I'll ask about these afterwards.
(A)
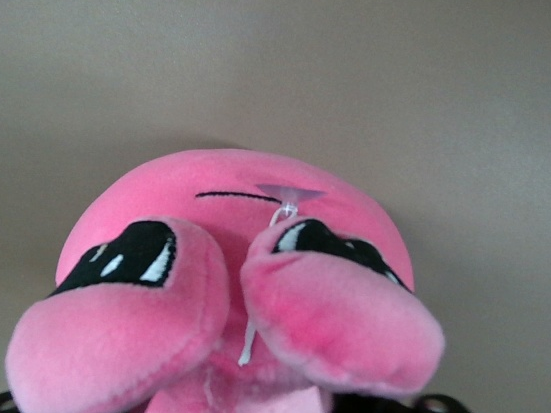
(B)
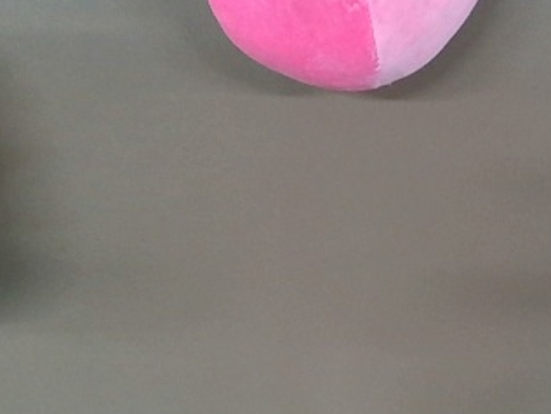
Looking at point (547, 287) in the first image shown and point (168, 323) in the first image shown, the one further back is point (547, 287) in the first image shown.
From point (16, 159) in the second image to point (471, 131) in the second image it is 38 cm.
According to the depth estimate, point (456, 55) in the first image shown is 25 cm from the camera.
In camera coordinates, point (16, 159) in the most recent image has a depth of 60 cm.
